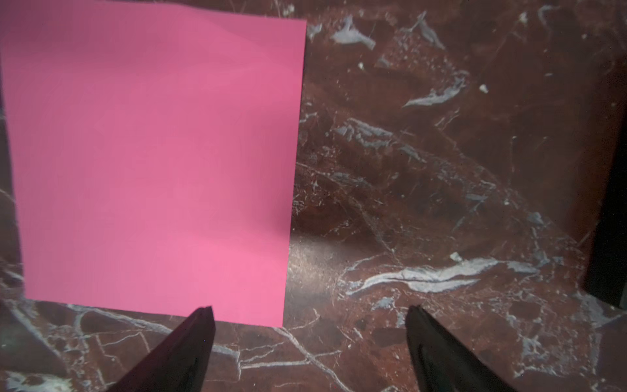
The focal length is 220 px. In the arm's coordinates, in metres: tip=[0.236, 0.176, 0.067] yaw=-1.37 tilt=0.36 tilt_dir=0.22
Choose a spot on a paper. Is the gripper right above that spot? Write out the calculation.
Paper: pixel (153, 162)
Spot straight below the gripper: (309, 261)
Offset right in the image ≈ -0.104 m
Offset up in the image ≈ 0.063 m
Image right, in the arm's axes = (cos(yaw), sin(yaw)) = (cos(-1.37), sin(-1.37)) = (0.199, -0.980)
Image up, in the arm's axes = (-sin(yaw), cos(yaw)) = (0.980, 0.199)
Move = offset right × image right + offset up × image up = -0.104 × (0.199, -0.980) + 0.063 × (0.980, 0.199) = (0.041, 0.114) m
Goal = tip + move = (0.236, 0.176) + (0.041, 0.114) = (0.277, 0.290) m
Distance to move = √(0.041² + 0.114²) = 0.121 m
Lined up (within 0.02 m)? 0.121 ≥ 0.02, so no
